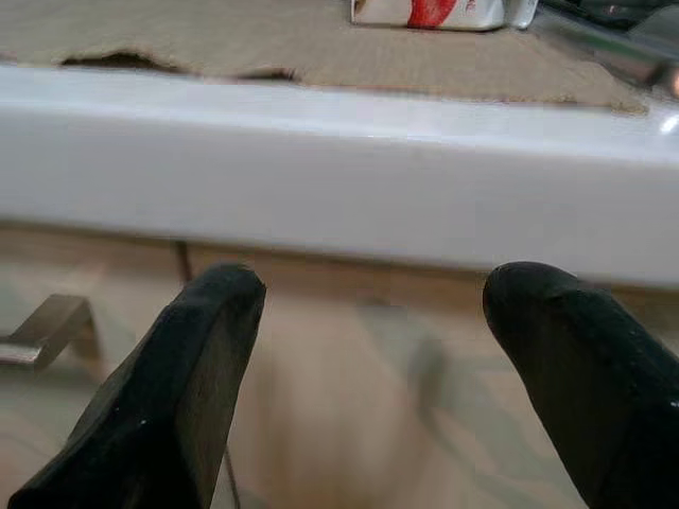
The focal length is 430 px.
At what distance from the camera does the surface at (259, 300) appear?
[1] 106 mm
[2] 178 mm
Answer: 1
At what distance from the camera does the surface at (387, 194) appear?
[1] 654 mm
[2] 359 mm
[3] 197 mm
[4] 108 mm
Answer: 4
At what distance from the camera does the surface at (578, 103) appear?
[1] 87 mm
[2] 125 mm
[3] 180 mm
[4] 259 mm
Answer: 2
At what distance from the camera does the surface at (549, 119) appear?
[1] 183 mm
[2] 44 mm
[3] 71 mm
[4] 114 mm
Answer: 4
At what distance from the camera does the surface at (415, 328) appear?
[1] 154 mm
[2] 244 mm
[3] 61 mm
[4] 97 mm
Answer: 1
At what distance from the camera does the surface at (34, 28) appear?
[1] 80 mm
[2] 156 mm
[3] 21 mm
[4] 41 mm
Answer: 2
